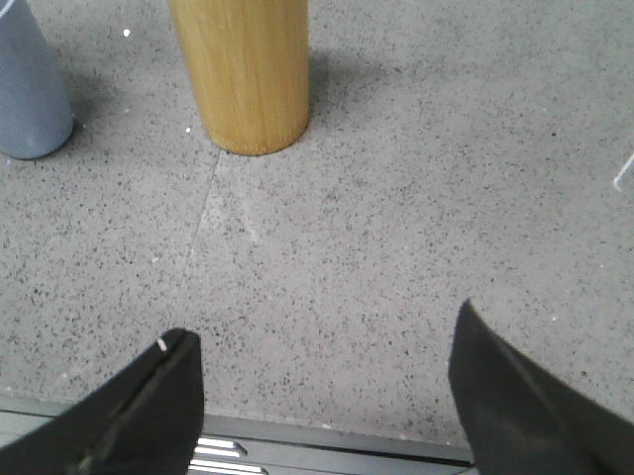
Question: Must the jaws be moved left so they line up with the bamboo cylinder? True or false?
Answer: true

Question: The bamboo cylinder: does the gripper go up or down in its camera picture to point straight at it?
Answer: up

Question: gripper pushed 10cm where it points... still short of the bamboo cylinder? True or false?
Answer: true

